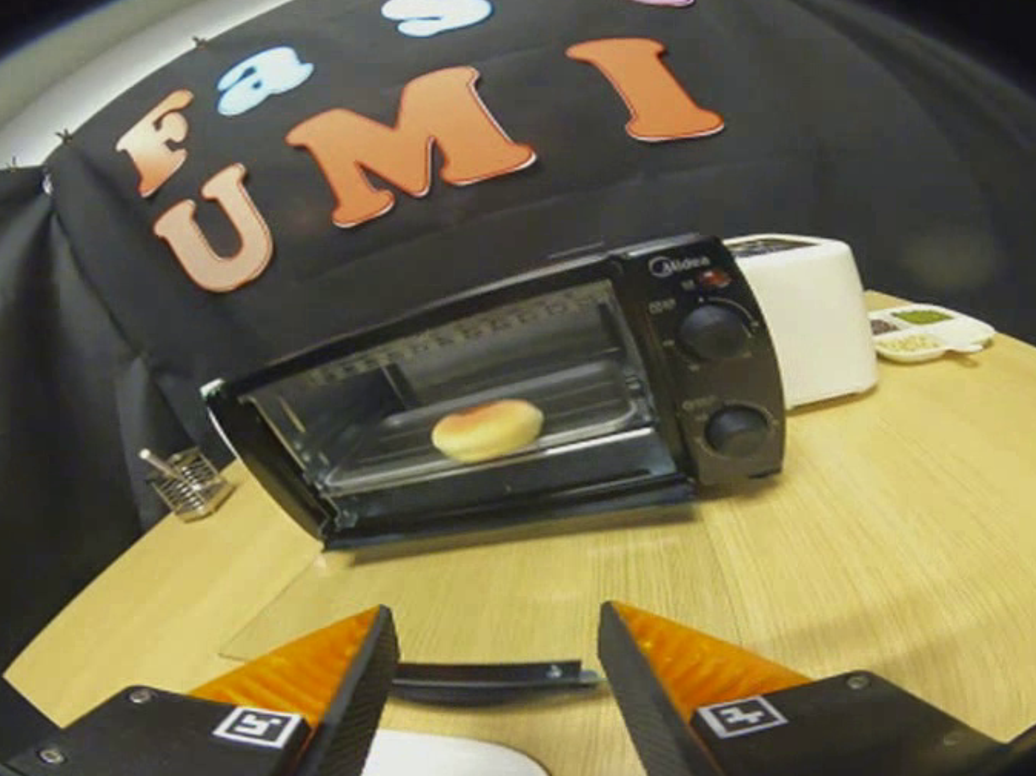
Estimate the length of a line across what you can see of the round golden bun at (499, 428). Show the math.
Physical size ≈ 7.3 cm
Edges: (434, 445), (542, 418)
Size in pixels = sqrt((542 - 434)^2 + (445 - 418)^2) = 111 px
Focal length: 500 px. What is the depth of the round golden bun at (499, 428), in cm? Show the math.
Depth = focal length * physical size / size in pixels = 500 * 7.3 / 111 = 32.9 cm
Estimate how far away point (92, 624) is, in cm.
45.1
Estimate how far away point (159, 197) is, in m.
0.798
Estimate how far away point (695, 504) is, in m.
0.278
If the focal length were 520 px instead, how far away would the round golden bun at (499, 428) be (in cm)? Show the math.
Depth = focal length * physical size / size in pixels = 520 * 7.3 / 111 = 34.2 cm
